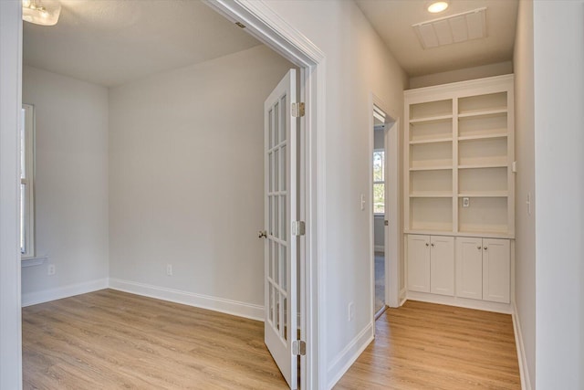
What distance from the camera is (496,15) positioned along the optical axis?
290 cm

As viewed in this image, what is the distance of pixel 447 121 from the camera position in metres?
4.19

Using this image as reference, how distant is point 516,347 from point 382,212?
16.8 ft

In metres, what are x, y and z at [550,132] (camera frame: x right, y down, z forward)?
(1.28, -0.31, 1.71)

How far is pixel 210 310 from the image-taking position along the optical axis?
368 cm

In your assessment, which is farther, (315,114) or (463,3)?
(463,3)

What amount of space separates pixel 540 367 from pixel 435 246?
2274 millimetres

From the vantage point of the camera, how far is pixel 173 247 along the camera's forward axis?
4027 mm

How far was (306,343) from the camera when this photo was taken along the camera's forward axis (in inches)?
83.9

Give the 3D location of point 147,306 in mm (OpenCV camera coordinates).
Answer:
(-1600, 1232, 3842)

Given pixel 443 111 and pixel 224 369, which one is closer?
pixel 224 369

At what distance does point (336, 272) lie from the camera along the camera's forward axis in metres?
2.37

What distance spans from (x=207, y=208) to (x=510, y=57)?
12.2 feet

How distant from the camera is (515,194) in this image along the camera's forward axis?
3473 millimetres

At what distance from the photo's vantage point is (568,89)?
169 centimetres

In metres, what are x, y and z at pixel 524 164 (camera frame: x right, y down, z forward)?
(1.61, -0.21, 2.40)

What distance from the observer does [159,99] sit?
13.6 ft

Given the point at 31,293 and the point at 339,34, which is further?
the point at 31,293

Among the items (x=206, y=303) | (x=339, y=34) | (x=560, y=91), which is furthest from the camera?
(x=206, y=303)

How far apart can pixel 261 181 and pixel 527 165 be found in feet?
7.09

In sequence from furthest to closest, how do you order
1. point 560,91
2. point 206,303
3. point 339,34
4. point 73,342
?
point 206,303 → point 73,342 → point 339,34 → point 560,91

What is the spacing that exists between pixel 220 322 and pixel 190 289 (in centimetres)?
74

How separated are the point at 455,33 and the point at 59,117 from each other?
14.7 feet
